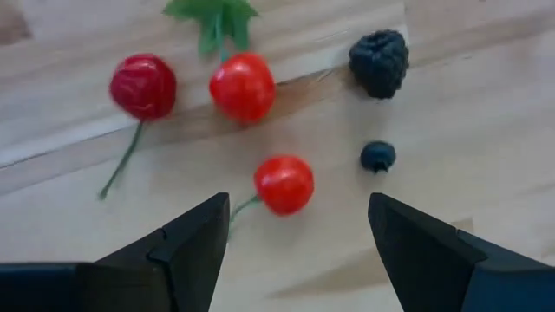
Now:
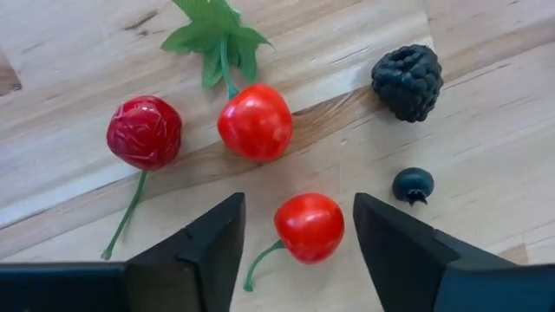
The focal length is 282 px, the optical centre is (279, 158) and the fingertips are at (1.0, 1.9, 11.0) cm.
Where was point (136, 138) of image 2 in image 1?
[136, 90]
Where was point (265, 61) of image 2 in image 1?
[256, 33]
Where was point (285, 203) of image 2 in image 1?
[264, 162]
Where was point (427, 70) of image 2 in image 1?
[394, 52]
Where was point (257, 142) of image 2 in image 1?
[243, 106]
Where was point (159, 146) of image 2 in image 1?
[156, 100]
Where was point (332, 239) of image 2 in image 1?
[304, 195]
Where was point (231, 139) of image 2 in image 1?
[221, 101]
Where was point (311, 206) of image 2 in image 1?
[288, 166]
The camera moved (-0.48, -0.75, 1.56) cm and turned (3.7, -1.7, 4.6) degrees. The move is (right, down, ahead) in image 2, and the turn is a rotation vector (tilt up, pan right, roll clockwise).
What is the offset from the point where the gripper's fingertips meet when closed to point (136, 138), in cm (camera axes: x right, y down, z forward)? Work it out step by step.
Match in image 1: (136, 90)
Lens distortion: small
Corrected for the turn = (136, 90) rotated by (-3.7, 1.7, -4.6) degrees = (144, 121)
Disparity in y = 121 − 138 = -17 px
Pixels from centre = 121 − 158 = -37 px
Depth = (focal length × move down − pixels from centre × move ahead) / disparity = (282 × (-0.75) − (-37) × 1.56) / (-17) = (-211.5 − (-57.72)) / (-17) = -153.78 / (-17) = 9.0 cm
Right of the camera = (x − centre x) × depth / focal length = (136 − 279) × 9.0 / 282 = -4.6 cm
Down from the camera = (y − centre y) × depth / focal length = (138 − 158) × 9.0 / 282 = -0.6 cm
Offset = (right, down, depth) − fingertips = (-4.6, -0.6, 9.0) − (1.0, 1.9, 11.0) = (-5.6, -2.5, -2.0) cm
Would the fingertips close on that exact spot? no
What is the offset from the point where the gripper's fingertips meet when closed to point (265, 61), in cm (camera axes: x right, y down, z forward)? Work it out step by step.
Match in image 1: (256, 33)
Lens distortion: small
Corrected for the turn = (256, 33) rotated by (-3.7, 1.7, -4.6) degrees = (256, 56)
Disparity in x = 256 − 265 = -9 px, too small to triangulate
Depth by eye ≈ 10.8 cm
Right of the camera = (x − centre x) × depth / focal length = (265 − 279) × 10.8 / 282 = -0.5 cm
Down from the camera = (y − centre y) × depth / focal length = (61 − 158) × 10.8 / 282 = -3.7 cm
Offset = (right, down, depth) − fingertips = (-0.5, -3.7, 10.8) − (1.0, 1.9, 11.0) = (-1.5, -5.6, -0.2) cm
Would the fingertips close on that exact spot? no
